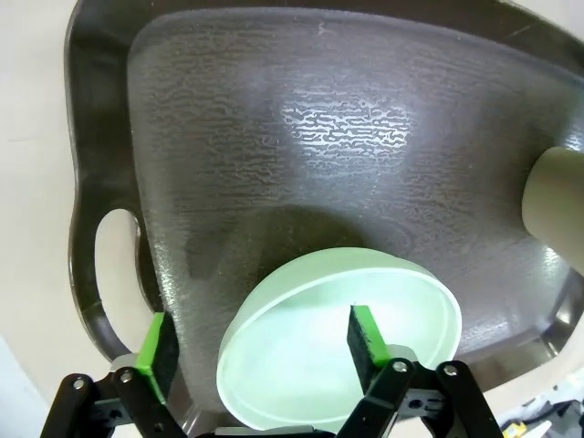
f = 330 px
Query: What distance separates the spot at (507,390) from the camera? Give it in millimeters. Roughly is fine.
Result: Depth: 305 millimeters.
Query: Range to the spot at (535,409)? Give it in millimeters. Roughly is fine.
Result: About 724 millimeters.
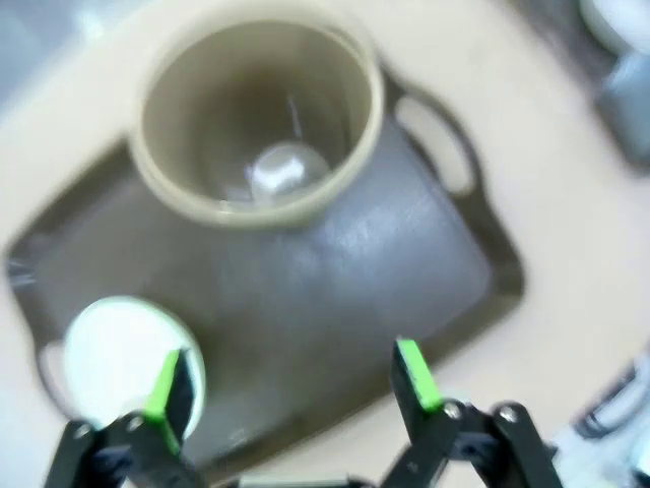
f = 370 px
Query: What distance separates the spot at (307,271) from the camera? Give it in millimeters. Roughly is fine.
Result: Depth: 278 millimeters.
Query: Range to the spot at (557,79)? Give it in millimeters. Roughly is fine.
Result: About 279 millimeters.
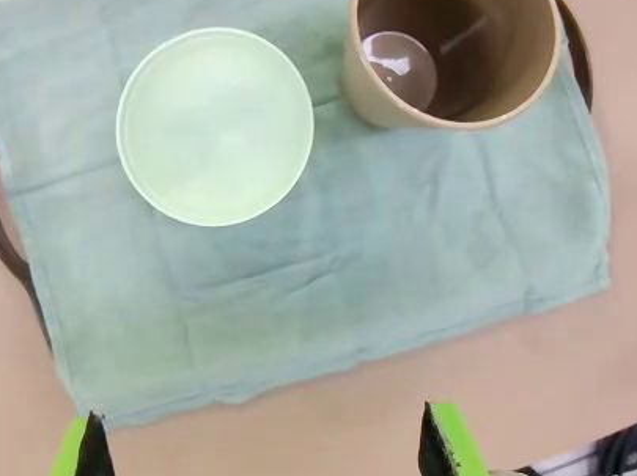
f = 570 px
Query: What distance separates the spot at (71,121) from the camera? Give it in millimeters. Roughly is fine.
Result: Depth: 364 millimeters.
Query: Range to the spot at (169,385)? Give it in millimeters. Roughly is fine.
Result: About 375 millimeters.
